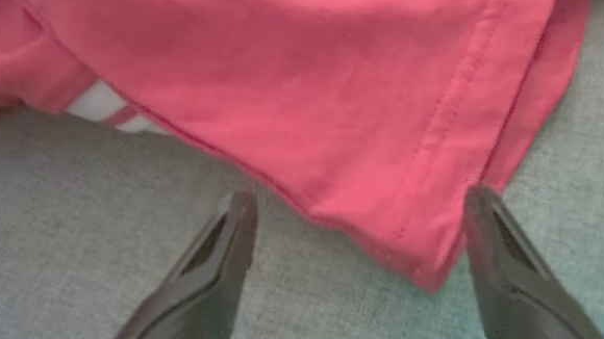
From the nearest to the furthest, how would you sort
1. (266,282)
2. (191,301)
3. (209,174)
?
(191,301), (266,282), (209,174)

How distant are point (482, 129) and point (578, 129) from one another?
1.13 inches

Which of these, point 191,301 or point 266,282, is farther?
point 266,282

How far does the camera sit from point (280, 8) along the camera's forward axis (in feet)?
0.460

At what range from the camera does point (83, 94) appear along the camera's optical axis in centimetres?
14.7

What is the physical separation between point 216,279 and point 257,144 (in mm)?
57

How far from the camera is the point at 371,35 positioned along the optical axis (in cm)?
14.4

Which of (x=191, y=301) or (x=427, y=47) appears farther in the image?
(x=427, y=47)

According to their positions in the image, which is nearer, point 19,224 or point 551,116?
point 551,116

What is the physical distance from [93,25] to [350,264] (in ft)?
0.299

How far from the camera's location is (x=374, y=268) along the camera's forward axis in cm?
12.6

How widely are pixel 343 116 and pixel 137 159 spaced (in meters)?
0.066

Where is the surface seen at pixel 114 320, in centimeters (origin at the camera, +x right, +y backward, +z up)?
(-4.8, -13.6, -3.9)

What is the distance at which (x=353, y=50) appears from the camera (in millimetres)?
144

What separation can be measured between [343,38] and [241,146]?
0.136 feet

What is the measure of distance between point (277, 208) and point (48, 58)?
0.242 ft

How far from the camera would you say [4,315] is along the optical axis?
0.476 feet

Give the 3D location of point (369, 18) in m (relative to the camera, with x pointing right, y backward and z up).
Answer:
(0.019, -0.142, 0.043)

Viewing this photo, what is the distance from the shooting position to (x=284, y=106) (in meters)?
0.143

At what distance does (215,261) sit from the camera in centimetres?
8.9

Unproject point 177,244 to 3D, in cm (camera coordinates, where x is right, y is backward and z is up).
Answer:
(-3.3, -14.3, -2.0)

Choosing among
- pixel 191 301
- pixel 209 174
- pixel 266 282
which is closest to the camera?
pixel 191 301

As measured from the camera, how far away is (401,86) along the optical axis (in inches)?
5.54
